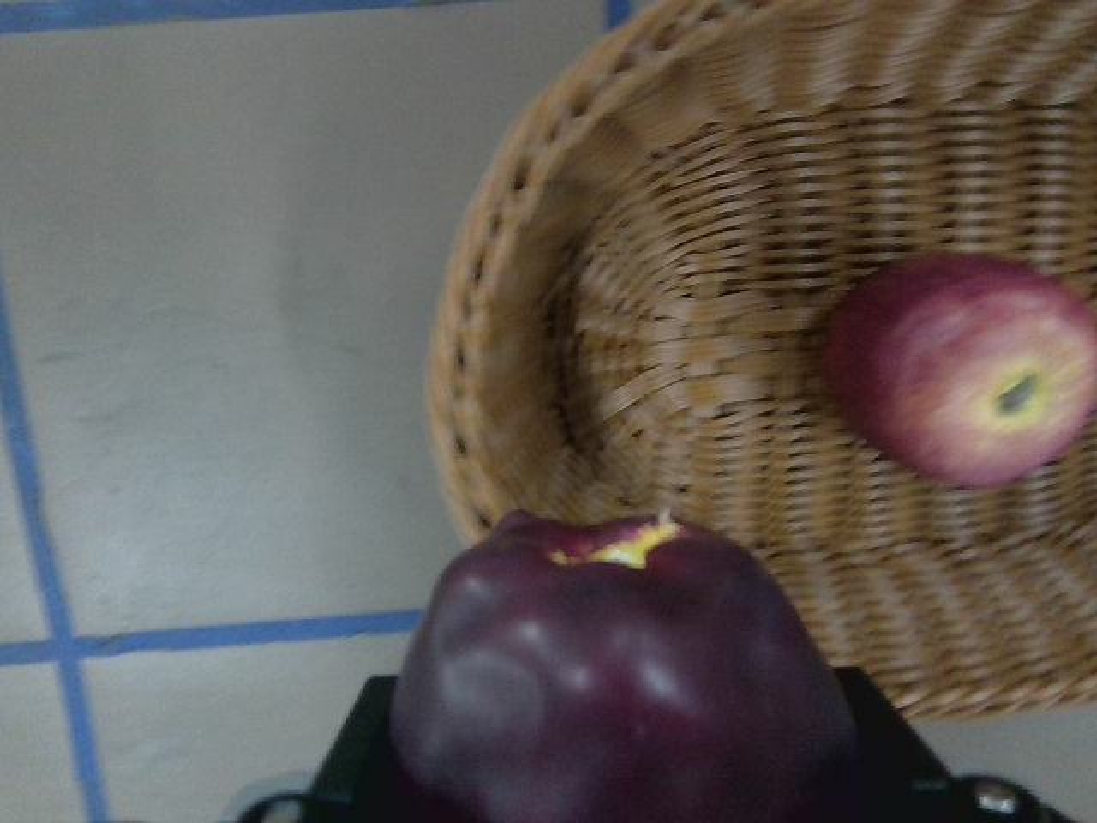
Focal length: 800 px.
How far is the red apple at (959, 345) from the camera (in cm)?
24.5
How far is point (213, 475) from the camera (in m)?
0.310
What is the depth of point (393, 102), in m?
0.281
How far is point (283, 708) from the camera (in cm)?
33.6
